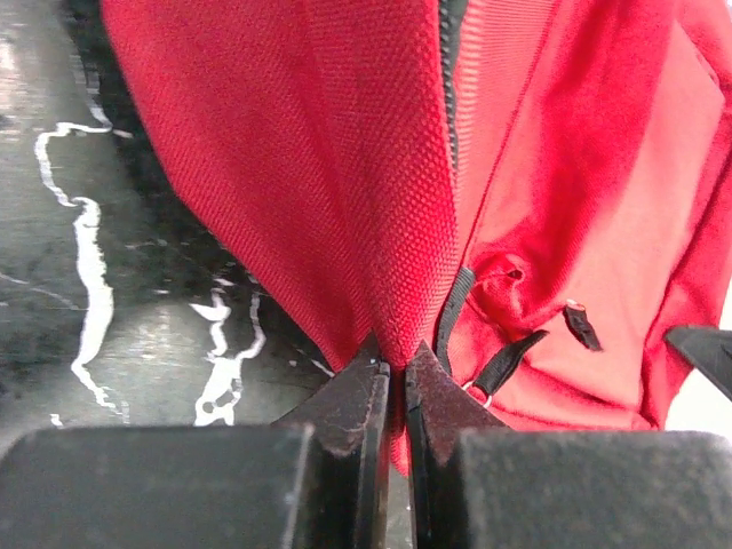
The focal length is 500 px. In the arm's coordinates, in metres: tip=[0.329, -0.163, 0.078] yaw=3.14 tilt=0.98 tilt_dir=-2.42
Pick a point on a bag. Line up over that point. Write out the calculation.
Bag: pixel (415, 145)
Spot straight below the gripper: (276, 293)
Offset right in the image: about -0.025 m (as if seen from straight overhead; perspective puts the point's pixel right of the landing spot)
Offset up in the image: about 0.057 m
Image right, in the arm's axes = (cos(yaw), sin(yaw)) = (cos(3.14), sin(3.14)) = (-1.000, 0.002)
Image up, in the arm's axes = (-sin(yaw), cos(yaw)) = (-0.002, -1.000)
Move = offset right * image right + offset up * image up = -0.025 * (-1.000, 0.002) + 0.057 * (-0.002, -1.000) = (0.025, -0.057) m
Target = tip + move = (0.329, -0.163) + (0.025, -0.057) = (0.354, -0.220) m
Distance to move = sqrt(0.025^2 + (-0.057)^2) = 0.062 m
Lined up to begin with (within 0.02 m)? 0.062 >= 0.02, so no
